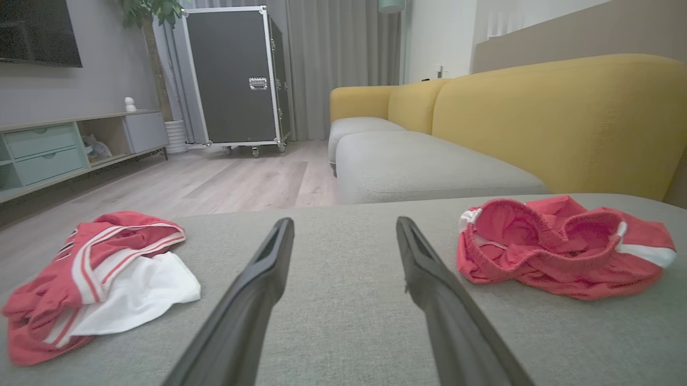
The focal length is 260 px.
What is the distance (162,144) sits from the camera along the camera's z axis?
2542mm

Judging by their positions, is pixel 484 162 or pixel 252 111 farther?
pixel 252 111

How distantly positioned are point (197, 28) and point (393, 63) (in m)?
2.36

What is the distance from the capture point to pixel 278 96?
8.575 feet

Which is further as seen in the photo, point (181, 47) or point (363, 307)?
point (181, 47)

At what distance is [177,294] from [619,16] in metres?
1.42

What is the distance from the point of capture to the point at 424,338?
216 millimetres

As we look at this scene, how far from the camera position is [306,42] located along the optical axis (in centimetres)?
331.7

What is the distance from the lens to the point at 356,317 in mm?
238

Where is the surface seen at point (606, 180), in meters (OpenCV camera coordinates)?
(0.699, -0.064, 0.667)

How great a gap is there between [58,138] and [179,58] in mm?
2183

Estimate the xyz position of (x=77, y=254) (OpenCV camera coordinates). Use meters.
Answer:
(-0.288, 0.055, 0.270)

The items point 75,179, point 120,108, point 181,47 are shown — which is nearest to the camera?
point 75,179

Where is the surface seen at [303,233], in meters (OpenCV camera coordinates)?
(-0.059, 0.043, 0.385)

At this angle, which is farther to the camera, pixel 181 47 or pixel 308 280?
pixel 181 47

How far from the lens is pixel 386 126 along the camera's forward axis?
2.03 meters

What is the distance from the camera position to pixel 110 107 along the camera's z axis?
2338 mm

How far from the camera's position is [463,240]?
0.919 feet

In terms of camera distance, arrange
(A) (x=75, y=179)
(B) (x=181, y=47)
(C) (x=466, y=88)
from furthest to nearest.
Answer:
(B) (x=181, y=47), (A) (x=75, y=179), (C) (x=466, y=88)

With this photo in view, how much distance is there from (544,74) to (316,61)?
3.12m

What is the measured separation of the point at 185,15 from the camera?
215.8 cm

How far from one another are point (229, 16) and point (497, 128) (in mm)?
2363

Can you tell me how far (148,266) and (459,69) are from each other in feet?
7.33
